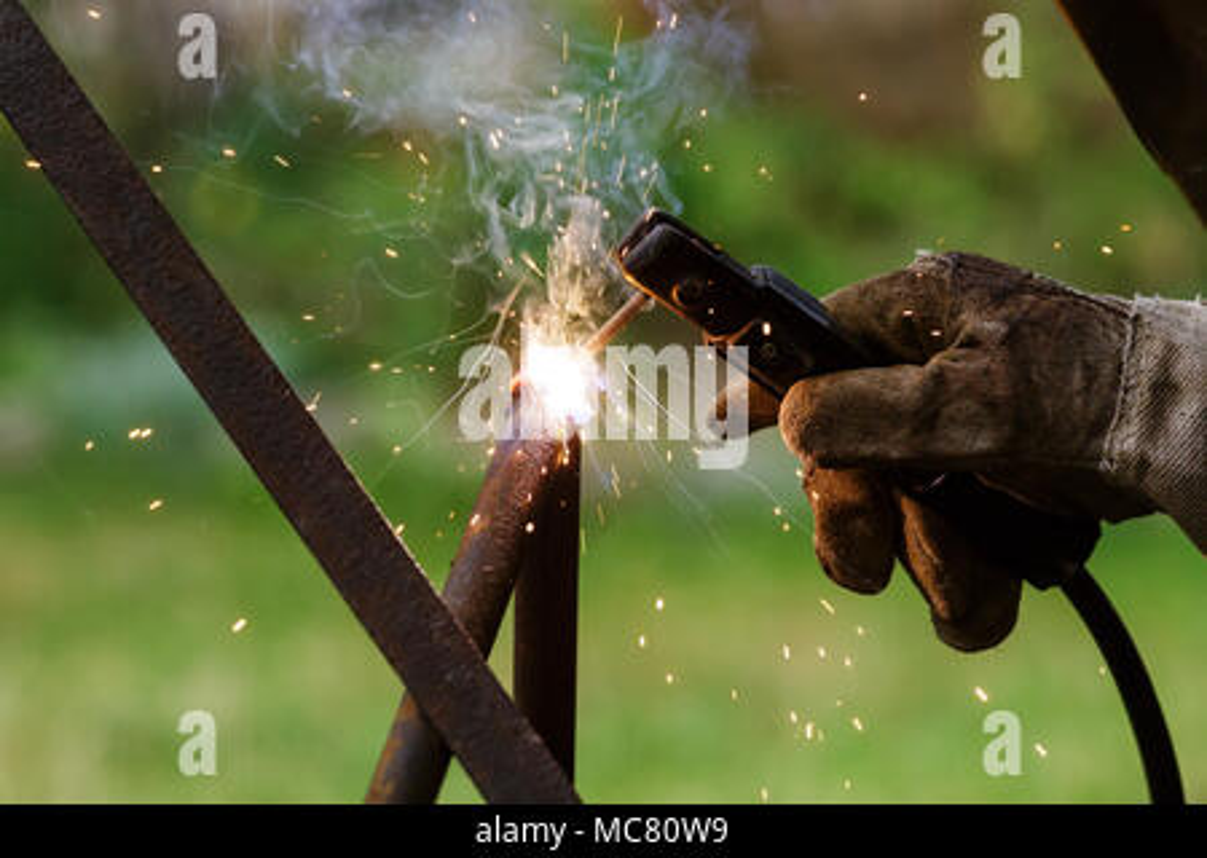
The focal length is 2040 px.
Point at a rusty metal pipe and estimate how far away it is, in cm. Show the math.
Location: (473, 604)
Edge pixels: (392, 803), (537, 441)
Apparent size = √((537 - 392)² + (803 - 441)²) = 390 px
True size ≈ 15.3 cm
Distance = focal length × true size / apparent size = 2040 × 15.3 / 390 = 80.0 cm
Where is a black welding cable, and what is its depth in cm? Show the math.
Location: (1130, 687)
Edge pixels: (1082, 567), (1178, 803)
Apparent size = √((1178 - 1082)² + (803 - 567)²) = 255 px
True size ≈ 11.0 cm
Distance = focal length × true size / apparent size = 2040 × 11.0 / 255 = 88.0 cm
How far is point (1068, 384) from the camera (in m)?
0.80
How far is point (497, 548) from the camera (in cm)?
80.5
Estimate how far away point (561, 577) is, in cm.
85.4
